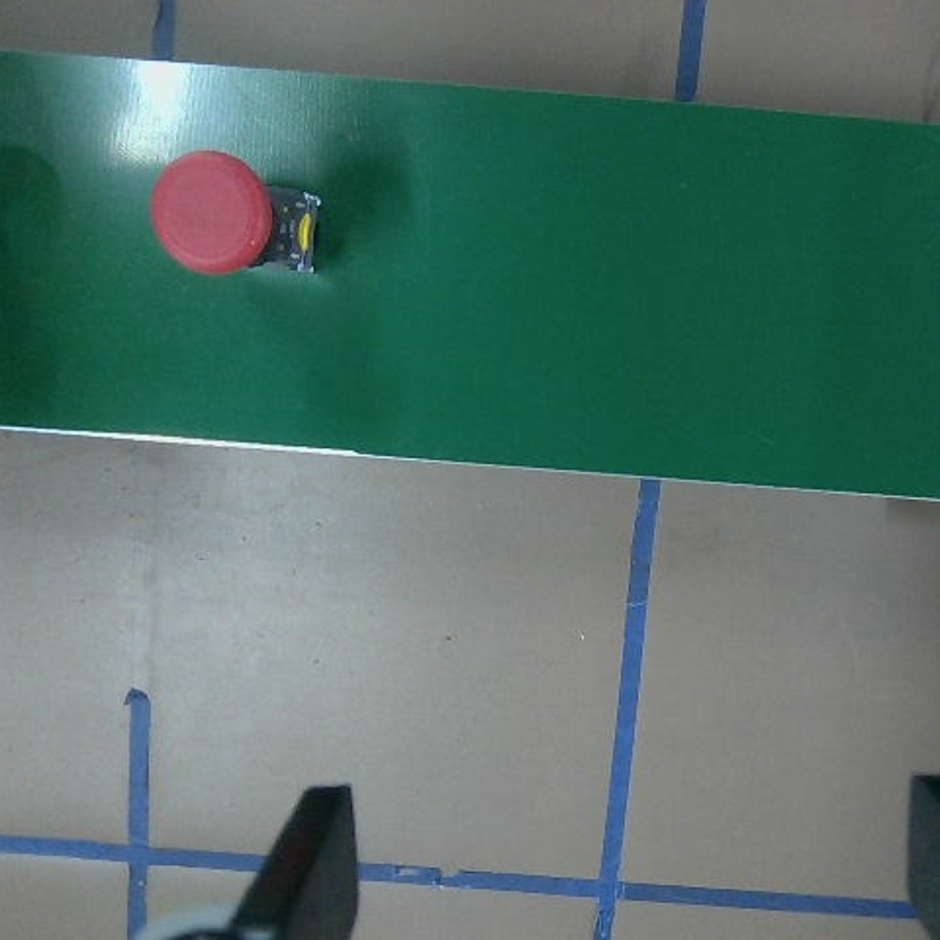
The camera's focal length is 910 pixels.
* **jaw tip to the red button at column 200, row 212 distance:** 9.6 inches
